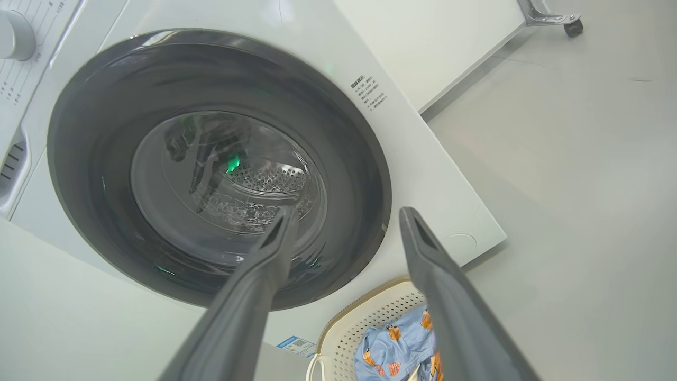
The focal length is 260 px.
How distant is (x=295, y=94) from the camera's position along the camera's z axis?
0.296 metres

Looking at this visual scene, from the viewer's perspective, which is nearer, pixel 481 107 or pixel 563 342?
pixel 563 342

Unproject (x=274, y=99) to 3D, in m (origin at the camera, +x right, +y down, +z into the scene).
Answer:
(-0.072, -0.103, 0.303)

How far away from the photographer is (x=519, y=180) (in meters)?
0.591

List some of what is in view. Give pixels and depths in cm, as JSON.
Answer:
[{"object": "door", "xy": [95, 106], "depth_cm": 27.7}]

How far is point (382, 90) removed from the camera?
330mm

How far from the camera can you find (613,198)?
43.9 cm

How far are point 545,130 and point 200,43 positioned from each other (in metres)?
0.742

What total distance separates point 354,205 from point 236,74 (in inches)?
8.78

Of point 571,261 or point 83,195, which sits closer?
point 83,195

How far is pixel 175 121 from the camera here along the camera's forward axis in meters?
0.337

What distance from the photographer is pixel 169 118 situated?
320 millimetres

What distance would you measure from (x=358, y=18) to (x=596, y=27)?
69.0cm

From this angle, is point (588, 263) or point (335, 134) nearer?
point (335, 134)

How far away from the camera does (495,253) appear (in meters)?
0.525

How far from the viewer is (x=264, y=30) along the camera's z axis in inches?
11.07

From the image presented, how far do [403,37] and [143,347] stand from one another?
3.969ft

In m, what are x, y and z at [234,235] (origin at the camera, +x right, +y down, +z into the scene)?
(-0.185, 0.084, 0.471)
